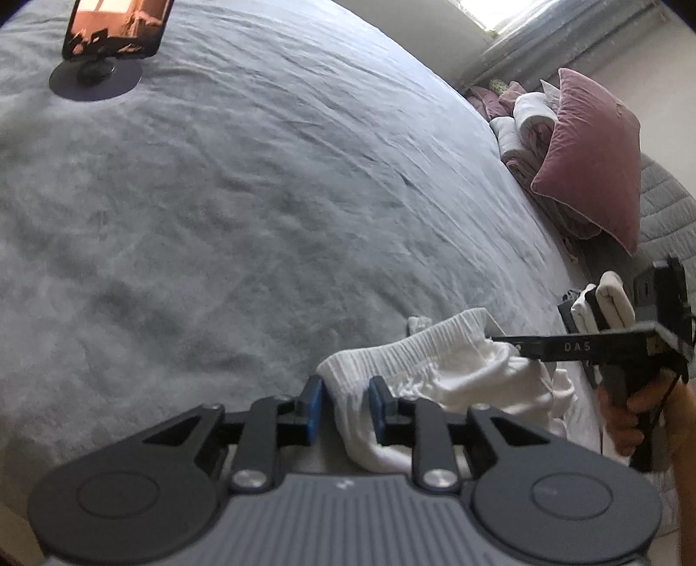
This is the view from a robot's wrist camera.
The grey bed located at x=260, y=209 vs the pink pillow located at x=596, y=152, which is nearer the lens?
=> grey bed
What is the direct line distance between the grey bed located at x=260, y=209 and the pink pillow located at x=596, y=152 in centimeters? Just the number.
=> 101.7
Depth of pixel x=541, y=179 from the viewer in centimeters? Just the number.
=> 78.5
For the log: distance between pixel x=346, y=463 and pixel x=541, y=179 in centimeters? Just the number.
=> 97.6
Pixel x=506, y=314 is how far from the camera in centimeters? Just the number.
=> 33.8
